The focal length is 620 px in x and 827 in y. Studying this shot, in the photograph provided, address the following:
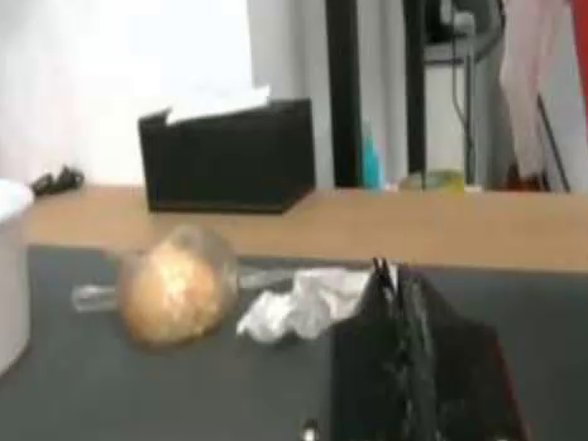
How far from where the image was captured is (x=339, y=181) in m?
1.112

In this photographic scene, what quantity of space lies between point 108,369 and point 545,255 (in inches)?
15.20

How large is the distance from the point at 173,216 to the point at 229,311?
0.373 m

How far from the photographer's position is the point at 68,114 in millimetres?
1093

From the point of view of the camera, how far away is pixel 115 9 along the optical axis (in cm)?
101.7

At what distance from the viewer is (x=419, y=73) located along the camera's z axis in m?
1.576

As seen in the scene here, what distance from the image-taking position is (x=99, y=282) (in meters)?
0.624

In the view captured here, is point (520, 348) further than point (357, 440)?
Yes

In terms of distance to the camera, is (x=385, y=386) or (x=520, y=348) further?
(x=520, y=348)

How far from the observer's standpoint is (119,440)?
0.378m

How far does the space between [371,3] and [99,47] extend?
0.558m

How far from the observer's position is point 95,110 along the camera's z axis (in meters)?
1.071

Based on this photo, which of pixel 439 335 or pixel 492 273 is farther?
pixel 492 273

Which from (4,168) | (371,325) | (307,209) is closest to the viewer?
(371,325)

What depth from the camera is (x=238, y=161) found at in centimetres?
82.5

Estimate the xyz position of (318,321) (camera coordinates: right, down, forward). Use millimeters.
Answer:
(19, 59, 464)

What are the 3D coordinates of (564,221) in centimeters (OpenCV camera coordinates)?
(28.4, 0.1, 62.5)

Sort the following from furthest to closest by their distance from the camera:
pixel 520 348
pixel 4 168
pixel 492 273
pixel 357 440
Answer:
pixel 4 168
pixel 492 273
pixel 520 348
pixel 357 440

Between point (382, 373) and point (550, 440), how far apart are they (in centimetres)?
26.8

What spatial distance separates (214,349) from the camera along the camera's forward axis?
18.41 inches

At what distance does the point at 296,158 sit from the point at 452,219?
0.787 feet

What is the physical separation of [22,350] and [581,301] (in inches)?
17.56

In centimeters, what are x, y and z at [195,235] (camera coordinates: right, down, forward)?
(-7.9, 1.1, 51.2)
